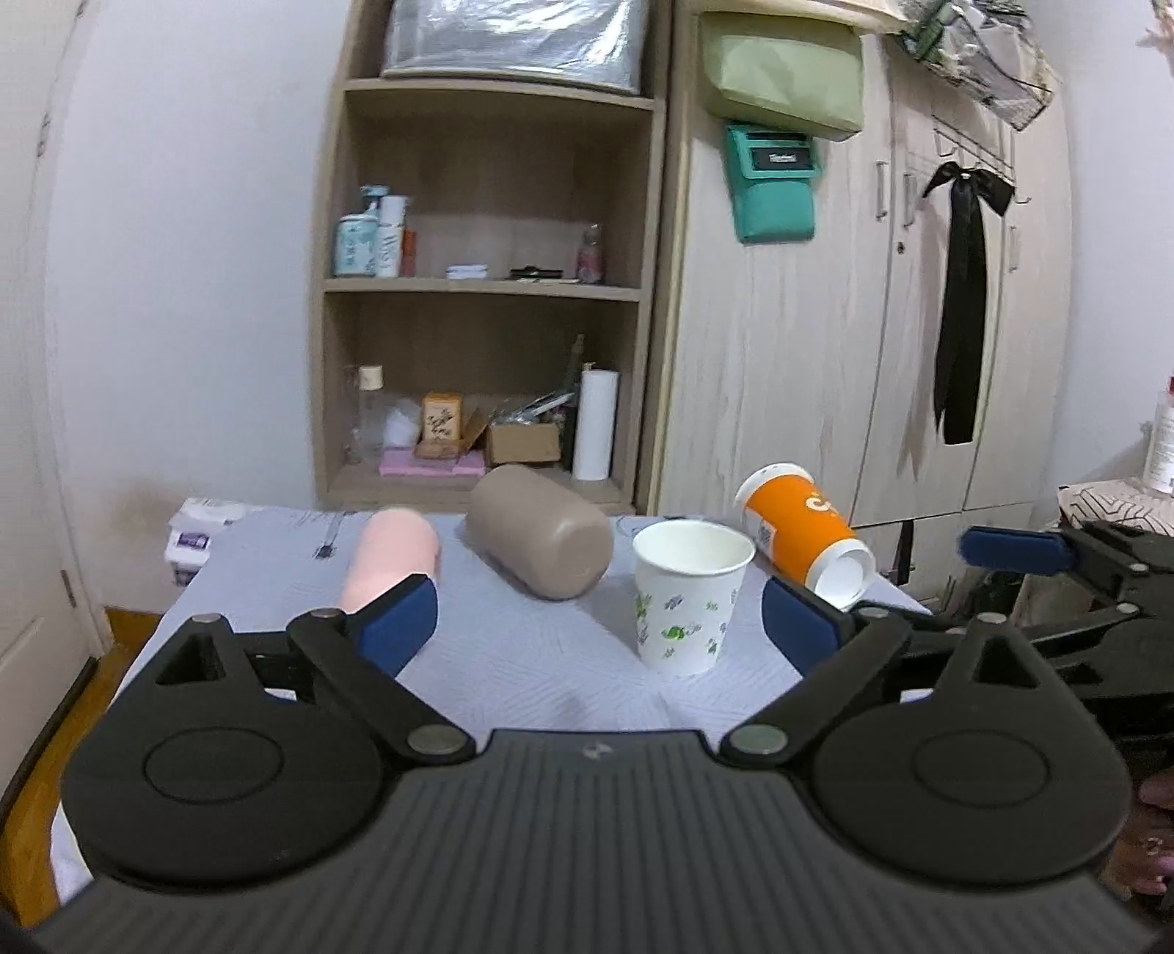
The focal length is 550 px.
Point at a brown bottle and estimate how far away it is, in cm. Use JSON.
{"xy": [527, 521], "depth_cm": 38.5}
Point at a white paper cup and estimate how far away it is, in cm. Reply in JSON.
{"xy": [670, 610], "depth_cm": 30.3}
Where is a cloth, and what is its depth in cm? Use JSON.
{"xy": [963, 306], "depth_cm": 73.6}
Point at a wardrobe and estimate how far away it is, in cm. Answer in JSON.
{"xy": [797, 352], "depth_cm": 80.6}
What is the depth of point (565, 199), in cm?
98.9
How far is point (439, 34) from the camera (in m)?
0.592
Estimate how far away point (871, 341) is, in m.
0.835
